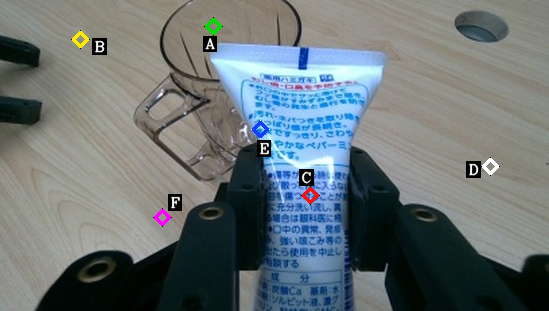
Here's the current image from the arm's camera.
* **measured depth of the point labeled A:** 185 mm.
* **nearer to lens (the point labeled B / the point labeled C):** The point labeled C.
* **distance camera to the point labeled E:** 93 mm.
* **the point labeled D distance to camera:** 217 mm.
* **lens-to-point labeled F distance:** 213 mm.
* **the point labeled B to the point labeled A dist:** 228 mm.
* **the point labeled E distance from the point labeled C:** 26 mm.
